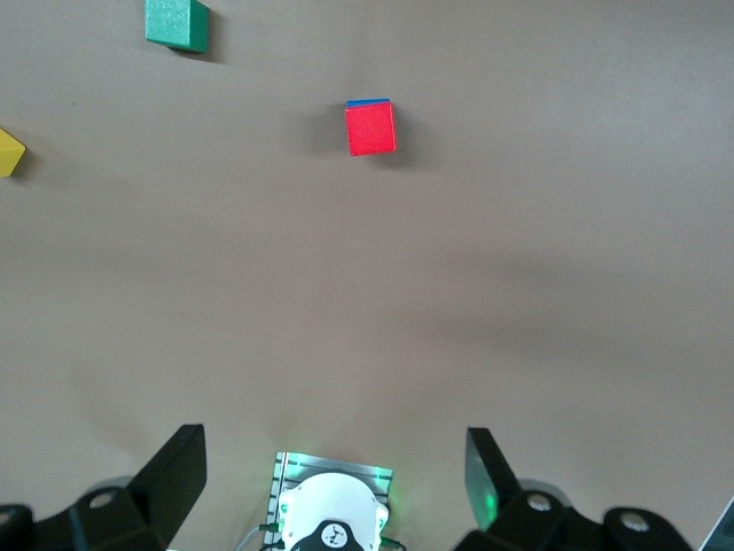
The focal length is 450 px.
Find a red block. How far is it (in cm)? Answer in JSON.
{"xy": [371, 123], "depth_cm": 47.1}
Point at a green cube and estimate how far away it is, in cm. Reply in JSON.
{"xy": [177, 23], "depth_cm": 47.0}
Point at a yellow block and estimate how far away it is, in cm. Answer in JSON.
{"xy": [12, 148], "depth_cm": 54.8}
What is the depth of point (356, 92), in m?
0.540
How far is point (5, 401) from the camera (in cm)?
69.9
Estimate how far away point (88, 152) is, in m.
0.568
